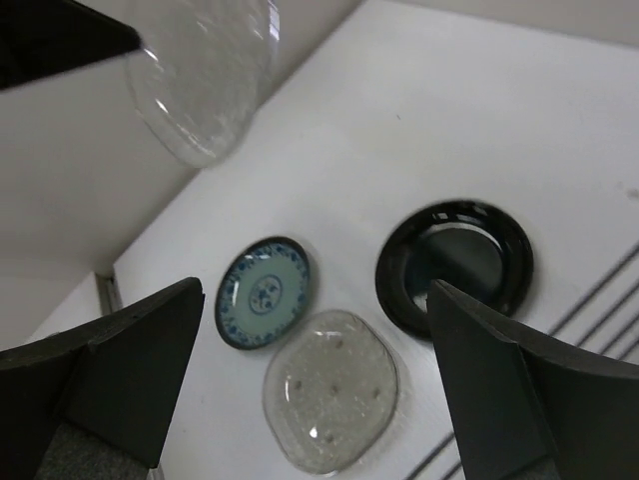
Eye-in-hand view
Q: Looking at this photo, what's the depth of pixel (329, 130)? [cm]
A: 59.0
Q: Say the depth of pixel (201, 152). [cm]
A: 25.2
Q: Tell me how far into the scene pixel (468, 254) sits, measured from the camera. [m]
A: 0.383
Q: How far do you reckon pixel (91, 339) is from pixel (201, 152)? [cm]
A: 18.6
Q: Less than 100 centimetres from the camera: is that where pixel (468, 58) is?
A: yep
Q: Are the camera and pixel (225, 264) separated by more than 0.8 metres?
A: nope
